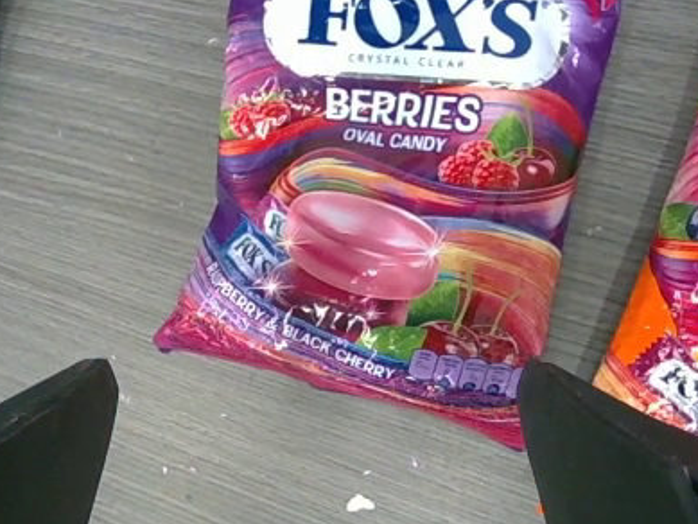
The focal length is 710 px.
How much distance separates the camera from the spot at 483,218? 222 mm
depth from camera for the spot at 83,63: 287 mm
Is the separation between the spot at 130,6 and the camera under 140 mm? no
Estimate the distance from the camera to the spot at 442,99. 227 mm
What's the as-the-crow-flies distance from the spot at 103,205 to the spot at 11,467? 203 mm
